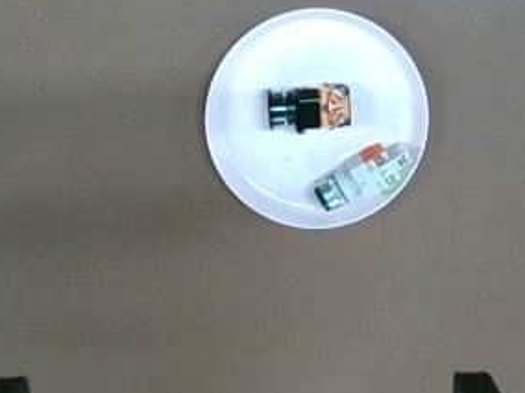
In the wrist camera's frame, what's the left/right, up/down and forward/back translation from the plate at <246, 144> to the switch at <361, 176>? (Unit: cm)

right by 9.5 centimeters, down by 2.6 centimeters and back by 1.2 centimeters

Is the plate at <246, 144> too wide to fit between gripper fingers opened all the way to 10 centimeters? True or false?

true

